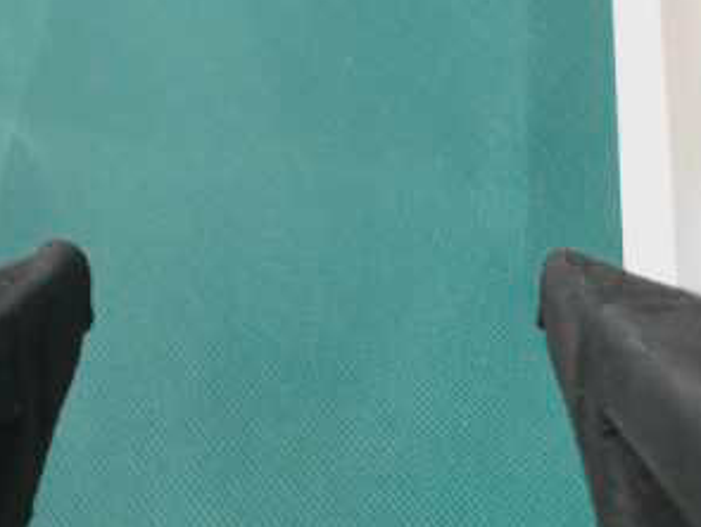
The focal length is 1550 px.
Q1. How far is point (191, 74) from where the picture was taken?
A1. 14.7 inches

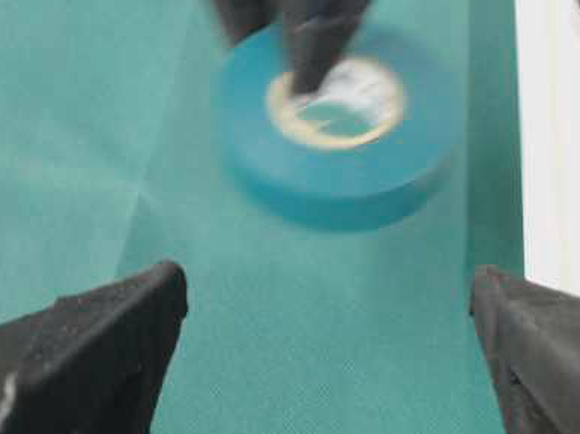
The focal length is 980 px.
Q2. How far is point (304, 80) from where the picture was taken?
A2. 9.1 inches

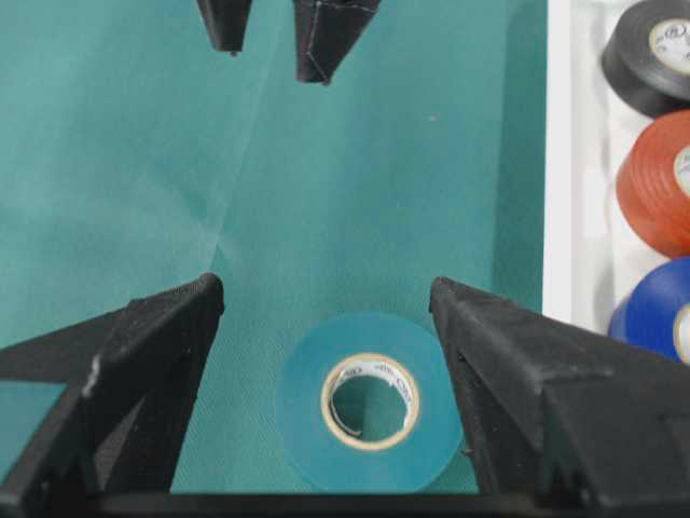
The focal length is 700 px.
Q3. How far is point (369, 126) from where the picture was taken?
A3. 13.5 inches

